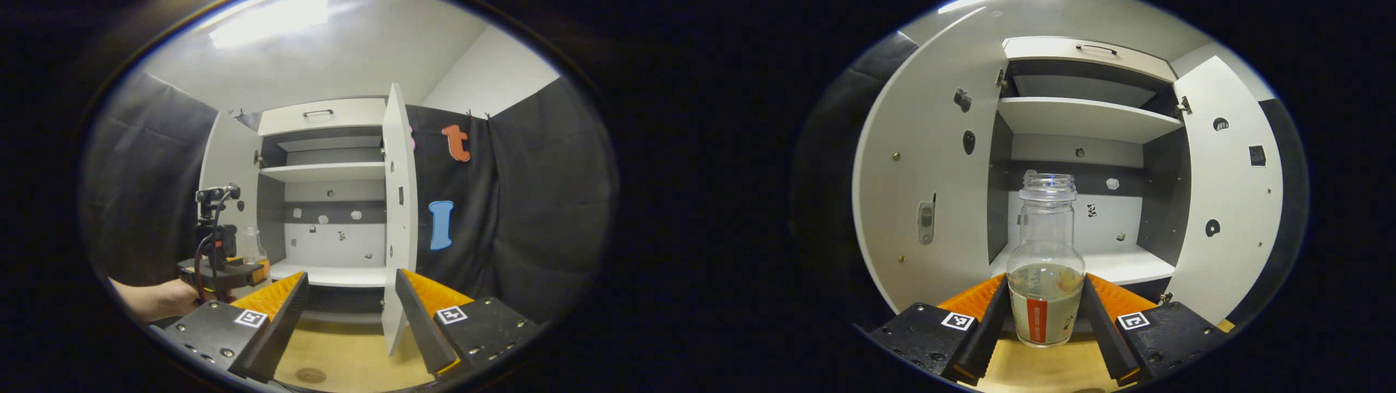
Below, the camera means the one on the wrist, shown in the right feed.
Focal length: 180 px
Does the camera see the open cabinet at [1080, 117] from a shorter distance than pixel [1192, 203]? (Y/N) Answer: N
Does the camera see pixel [1008, 88] from a shorter distance than pixel [1085, 143]? (Y/N) Answer: Y
Does the camera see pixel [1109, 222] from a shorter distance than pixel [941, 132]? (Y/N) Answer: N
Does the camera see pixel [1019, 74] from a shorter distance than pixel [1081, 89]? (Y/N) Answer: Y
Length of the straight line joining pixel [941, 132] and the open cabinet at [1080, 117] in centimeters? Answer: Approx. 36.5 cm
